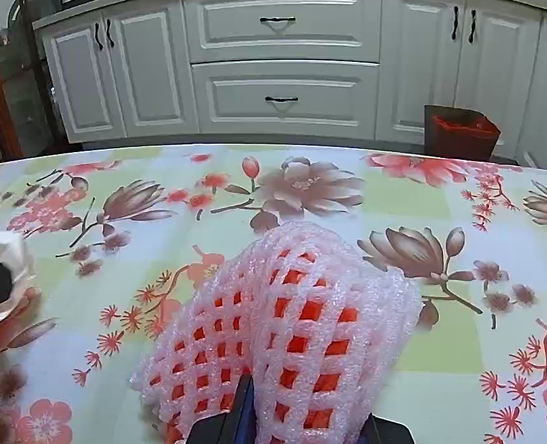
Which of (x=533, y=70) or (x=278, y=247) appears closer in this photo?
(x=278, y=247)

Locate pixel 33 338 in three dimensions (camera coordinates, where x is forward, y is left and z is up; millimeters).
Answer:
(177, 129, -56)

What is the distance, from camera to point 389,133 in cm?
150.0

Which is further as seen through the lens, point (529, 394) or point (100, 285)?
point (100, 285)

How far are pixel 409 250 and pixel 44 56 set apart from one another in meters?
2.228

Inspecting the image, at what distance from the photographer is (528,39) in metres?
1.126

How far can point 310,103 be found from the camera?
1.509 m

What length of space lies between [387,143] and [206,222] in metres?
1.408

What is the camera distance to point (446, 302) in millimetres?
178

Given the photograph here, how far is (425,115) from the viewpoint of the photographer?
52.37 inches

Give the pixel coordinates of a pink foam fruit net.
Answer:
(296, 319)

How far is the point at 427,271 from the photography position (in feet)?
0.645

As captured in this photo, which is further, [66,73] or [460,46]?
[66,73]

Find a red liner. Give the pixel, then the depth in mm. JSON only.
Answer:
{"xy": [459, 129], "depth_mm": 1191}

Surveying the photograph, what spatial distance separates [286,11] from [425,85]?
1.880ft

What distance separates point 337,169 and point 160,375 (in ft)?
0.672

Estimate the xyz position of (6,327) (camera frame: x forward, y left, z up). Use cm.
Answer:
(18.6, 15.5, -5.2)

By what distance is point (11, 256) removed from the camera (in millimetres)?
174

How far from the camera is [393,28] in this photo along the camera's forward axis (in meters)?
1.265
